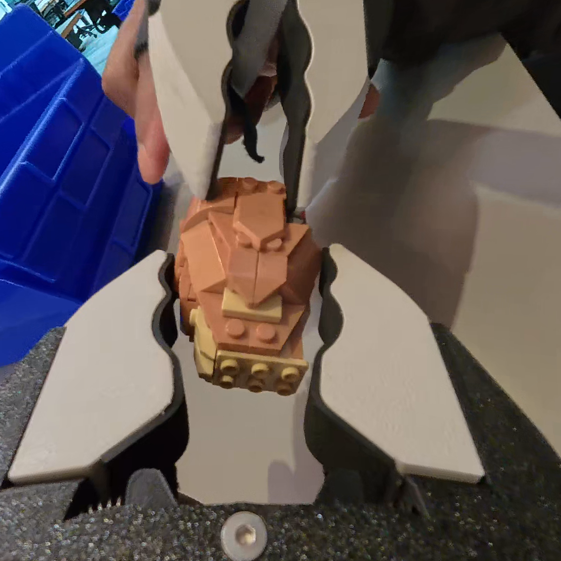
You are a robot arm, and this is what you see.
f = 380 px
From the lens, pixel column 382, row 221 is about 0.239 meters away.
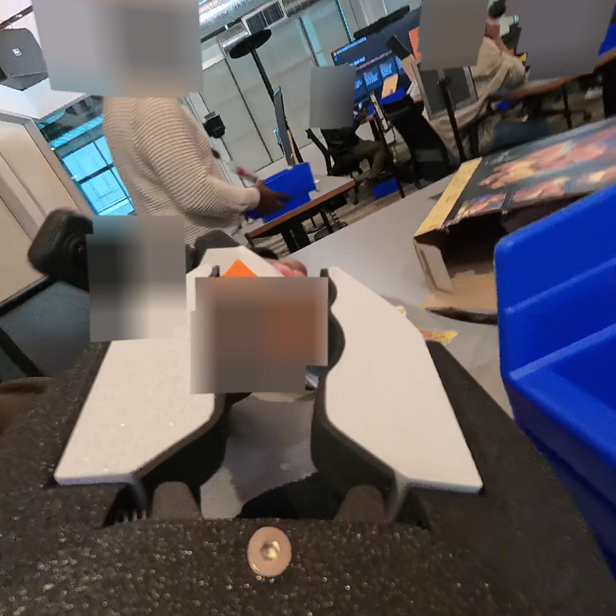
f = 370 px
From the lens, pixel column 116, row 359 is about 0.081 meters away.
